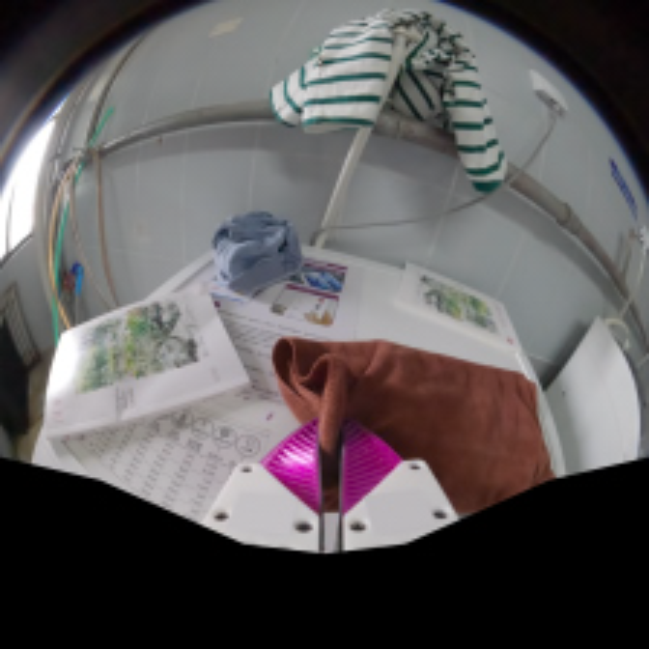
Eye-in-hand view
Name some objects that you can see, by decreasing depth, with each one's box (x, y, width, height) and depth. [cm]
- white book: [397, 264, 125, 87]; 40.6 cm
- blue cloth: [212, 212, 89, 84]; 35.0 cm

